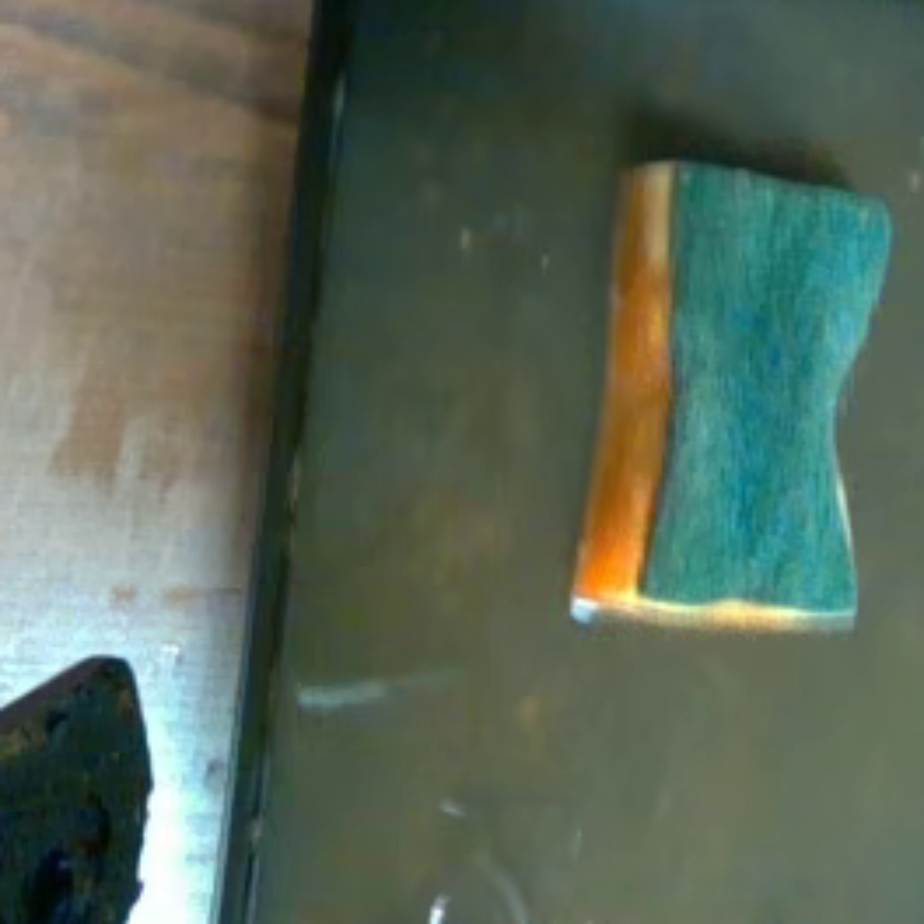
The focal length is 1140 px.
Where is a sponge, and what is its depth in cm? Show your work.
Position in the image: (750, 400)
Opposite edges: (604, 388), (837, 410)
Size in the image = sqrt((837 - 604)**2 + (410 - 388)**2) = 234 px
Physical size ~ 4.9 cm
Depth = focal length * physical size / size in the image = 1140 * 4.9 / 234 = 23.9 cm
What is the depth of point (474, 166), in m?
0.24
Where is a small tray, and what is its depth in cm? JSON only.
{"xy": [334, 390], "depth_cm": 23.0}
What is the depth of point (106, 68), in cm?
22.6
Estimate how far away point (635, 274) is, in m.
0.24
